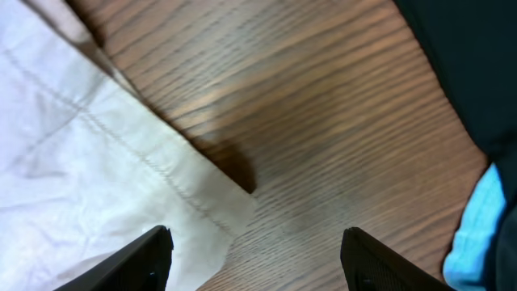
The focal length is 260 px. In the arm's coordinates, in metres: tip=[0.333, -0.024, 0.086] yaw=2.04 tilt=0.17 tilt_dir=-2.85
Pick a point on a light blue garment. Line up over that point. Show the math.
Light blue garment: pixel (464, 263)
Spot straight below the gripper: (252, 159)
Gap right in the picture ≈ 0.167 m
Gap up in the picture ≈ -0.085 m
Picture right, in the arm's axes = (cos(yaw), sin(yaw)) = (cos(2.04), sin(2.04)) = (-0.452, 0.892)
Picture up, in the arm's axes = (-sin(yaw), cos(yaw)) = (-0.892, -0.452)
Move = gap right × picture right + gap up × picture up = 0.167 × (-0.452, 0.892) + (-0.085) × (-0.892, -0.452) = (0.000, 0.187) m
Target = tip + move = (0.333, -0.024) + (0.000, 0.187) = (0.333, 0.163) m
Distance to move = √(0.000² + 0.187²) = 0.187 m
Already lined up (within 0.02 m)? 0.187 ≥ 0.02, so no
